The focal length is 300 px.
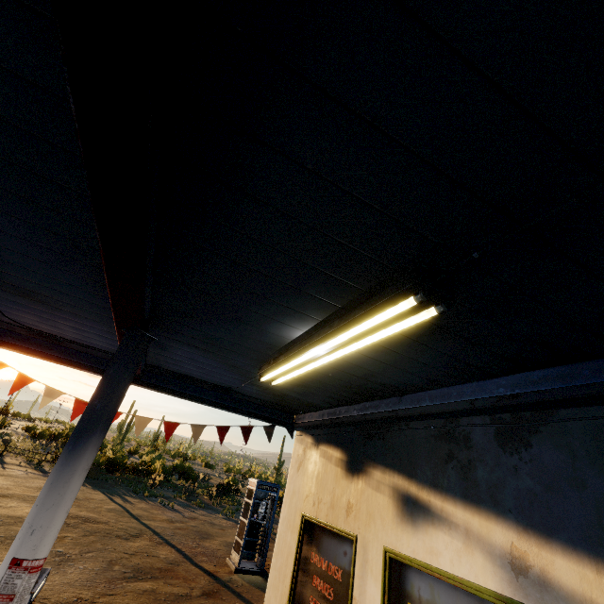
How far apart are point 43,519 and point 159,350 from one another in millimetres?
2393

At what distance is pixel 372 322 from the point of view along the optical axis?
2197mm

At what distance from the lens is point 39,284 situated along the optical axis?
131 inches

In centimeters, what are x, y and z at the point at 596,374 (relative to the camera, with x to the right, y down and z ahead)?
(233, 57, 238)

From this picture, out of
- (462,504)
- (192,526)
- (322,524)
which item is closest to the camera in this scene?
(462,504)

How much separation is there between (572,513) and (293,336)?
2677 mm

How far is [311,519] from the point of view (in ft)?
17.3

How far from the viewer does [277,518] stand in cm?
2428

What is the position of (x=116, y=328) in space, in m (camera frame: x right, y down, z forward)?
(-2.14, 0.31, 3.49)

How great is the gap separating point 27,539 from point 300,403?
4105mm

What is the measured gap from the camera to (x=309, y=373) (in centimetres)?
417

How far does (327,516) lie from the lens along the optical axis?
4.95 meters

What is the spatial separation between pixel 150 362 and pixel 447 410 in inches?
189

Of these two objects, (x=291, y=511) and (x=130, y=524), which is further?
(x=130, y=524)

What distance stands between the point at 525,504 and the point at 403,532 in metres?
1.56

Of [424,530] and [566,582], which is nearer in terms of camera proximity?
[566,582]

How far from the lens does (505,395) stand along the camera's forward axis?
2904 mm

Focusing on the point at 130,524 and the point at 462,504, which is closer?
the point at 462,504

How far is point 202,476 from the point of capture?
125 ft

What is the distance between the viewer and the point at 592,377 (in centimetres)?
240

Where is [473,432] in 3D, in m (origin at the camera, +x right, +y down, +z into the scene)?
(1.88, 1.43, 3.31)

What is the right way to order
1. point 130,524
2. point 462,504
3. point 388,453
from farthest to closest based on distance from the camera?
point 130,524 > point 388,453 > point 462,504

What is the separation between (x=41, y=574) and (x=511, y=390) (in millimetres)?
5021
